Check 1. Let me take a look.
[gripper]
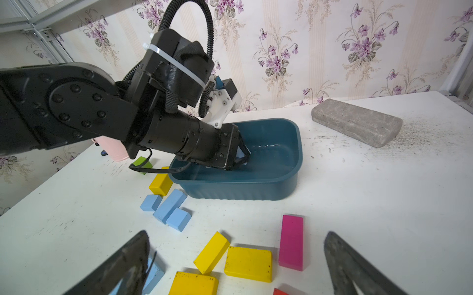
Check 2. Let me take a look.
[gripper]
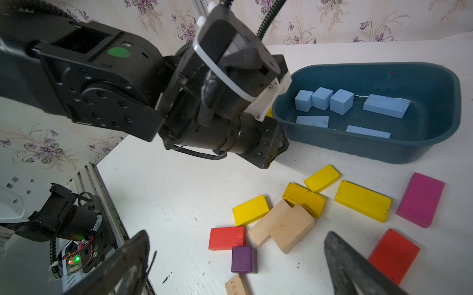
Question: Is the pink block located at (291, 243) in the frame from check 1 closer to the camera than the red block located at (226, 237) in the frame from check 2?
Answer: Yes.

